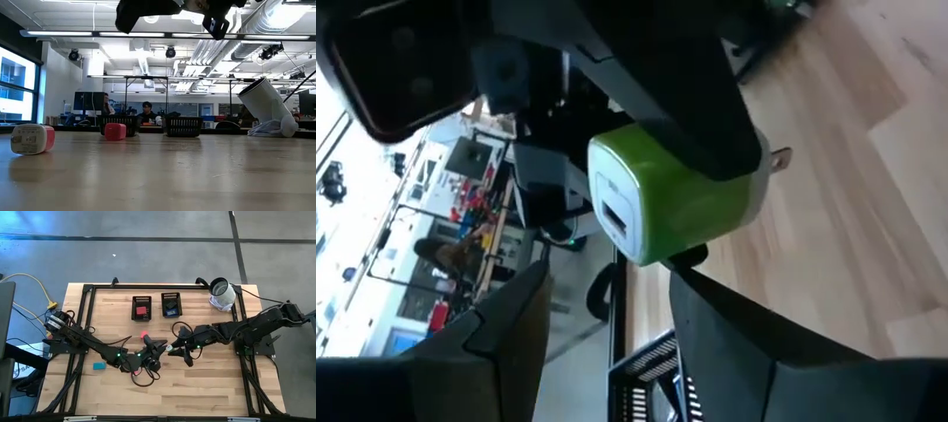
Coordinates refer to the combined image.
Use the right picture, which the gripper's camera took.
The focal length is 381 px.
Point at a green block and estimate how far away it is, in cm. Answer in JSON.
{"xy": [677, 200], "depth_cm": 8.1}
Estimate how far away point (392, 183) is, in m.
3.92
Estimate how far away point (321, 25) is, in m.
0.11
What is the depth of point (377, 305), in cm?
356.3
